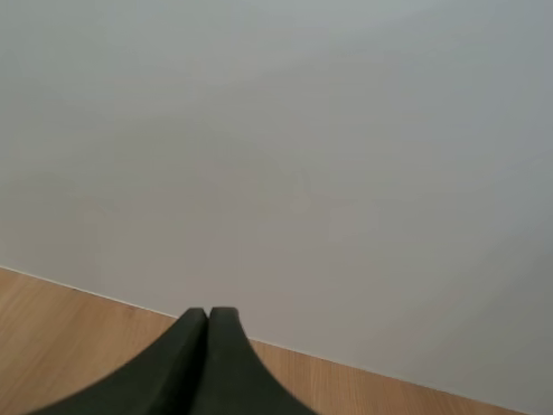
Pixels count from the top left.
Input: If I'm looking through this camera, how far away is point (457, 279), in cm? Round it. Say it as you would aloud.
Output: forty-six centimetres
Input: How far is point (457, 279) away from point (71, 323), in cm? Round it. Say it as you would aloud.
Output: forty-one centimetres
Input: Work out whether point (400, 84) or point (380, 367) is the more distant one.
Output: point (380, 367)
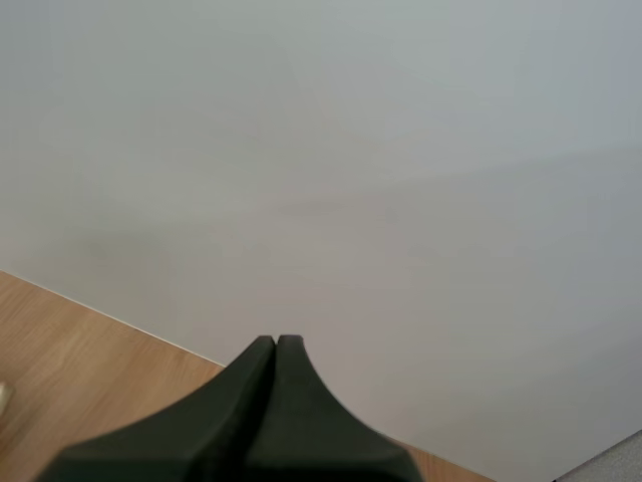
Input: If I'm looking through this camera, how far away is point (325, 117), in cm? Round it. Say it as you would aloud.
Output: thirty-one centimetres
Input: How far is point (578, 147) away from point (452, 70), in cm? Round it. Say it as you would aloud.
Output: eleven centimetres
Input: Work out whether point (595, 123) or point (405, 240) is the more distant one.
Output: point (405, 240)
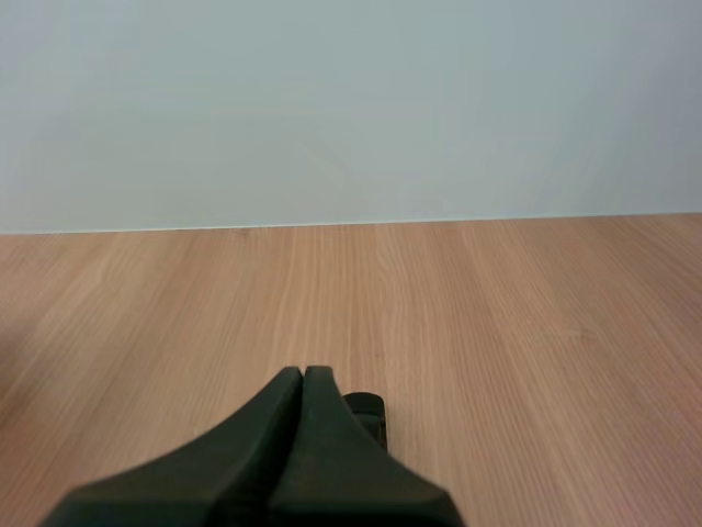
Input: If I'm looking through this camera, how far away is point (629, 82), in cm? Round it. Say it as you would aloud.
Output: thirty-five centimetres
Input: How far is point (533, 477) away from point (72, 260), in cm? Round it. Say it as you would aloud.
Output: forty-two centimetres
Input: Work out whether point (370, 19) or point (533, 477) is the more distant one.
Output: point (370, 19)
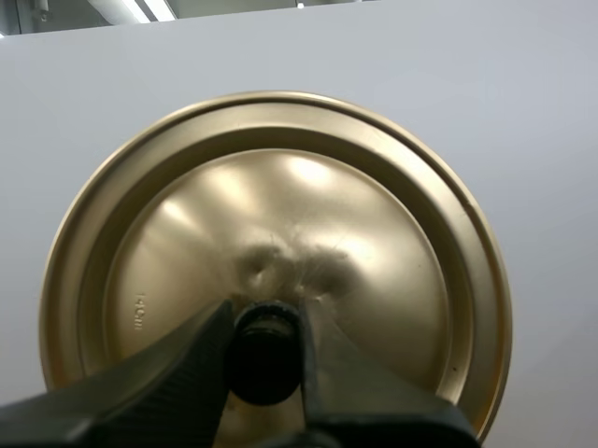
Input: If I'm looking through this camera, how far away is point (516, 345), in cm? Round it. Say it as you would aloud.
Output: forty-five centimetres
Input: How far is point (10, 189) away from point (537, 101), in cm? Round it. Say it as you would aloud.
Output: seventy-four centimetres
